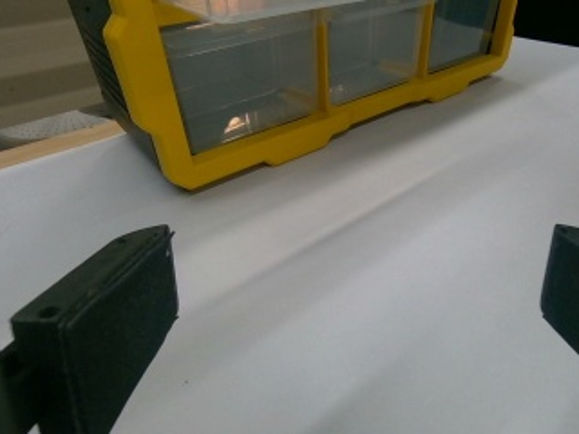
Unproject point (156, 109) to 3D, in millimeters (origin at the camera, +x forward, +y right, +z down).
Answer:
(232, -76, -62)

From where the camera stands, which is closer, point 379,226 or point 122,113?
point 379,226

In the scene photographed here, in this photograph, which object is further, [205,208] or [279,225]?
[205,208]

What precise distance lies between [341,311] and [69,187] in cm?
23.1

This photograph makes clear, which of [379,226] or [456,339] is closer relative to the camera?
[456,339]

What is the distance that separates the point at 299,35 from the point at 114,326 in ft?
0.84

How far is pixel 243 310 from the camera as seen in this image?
0.20m

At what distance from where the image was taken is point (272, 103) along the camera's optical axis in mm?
294

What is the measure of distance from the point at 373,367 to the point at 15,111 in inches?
54.30

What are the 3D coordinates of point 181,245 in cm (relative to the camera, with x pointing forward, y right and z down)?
(23.9, -6.4, 1.7)

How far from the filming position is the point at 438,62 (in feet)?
1.26

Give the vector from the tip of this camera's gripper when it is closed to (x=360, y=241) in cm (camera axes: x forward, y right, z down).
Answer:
(11.7, 2.5, 0.7)

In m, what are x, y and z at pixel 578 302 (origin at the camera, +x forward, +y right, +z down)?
(0.070, 0.054, 0.016)

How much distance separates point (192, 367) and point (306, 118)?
208 mm

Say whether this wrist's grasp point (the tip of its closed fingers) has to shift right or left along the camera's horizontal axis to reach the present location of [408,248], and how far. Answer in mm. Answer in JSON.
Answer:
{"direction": "right", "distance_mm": 51}

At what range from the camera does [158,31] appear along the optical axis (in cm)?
21.2

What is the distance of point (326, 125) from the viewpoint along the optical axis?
1.032 feet

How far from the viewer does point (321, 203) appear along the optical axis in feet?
0.86

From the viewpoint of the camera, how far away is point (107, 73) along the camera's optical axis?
0.933 feet

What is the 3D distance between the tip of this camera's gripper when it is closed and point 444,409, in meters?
0.09

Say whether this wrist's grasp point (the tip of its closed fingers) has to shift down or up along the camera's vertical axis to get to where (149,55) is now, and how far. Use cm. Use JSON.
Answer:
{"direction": "up", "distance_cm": 9.5}

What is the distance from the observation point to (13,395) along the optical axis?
0.181 feet

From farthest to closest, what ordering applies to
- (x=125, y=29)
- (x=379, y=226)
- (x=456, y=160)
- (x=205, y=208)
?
(x=456, y=160), (x=205, y=208), (x=379, y=226), (x=125, y=29)

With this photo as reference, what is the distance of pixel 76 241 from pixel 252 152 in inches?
4.96

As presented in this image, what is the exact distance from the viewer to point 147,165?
1.050 feet

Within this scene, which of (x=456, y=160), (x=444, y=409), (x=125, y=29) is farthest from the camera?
(x=456, y=160)

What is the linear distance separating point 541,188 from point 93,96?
4.427ft
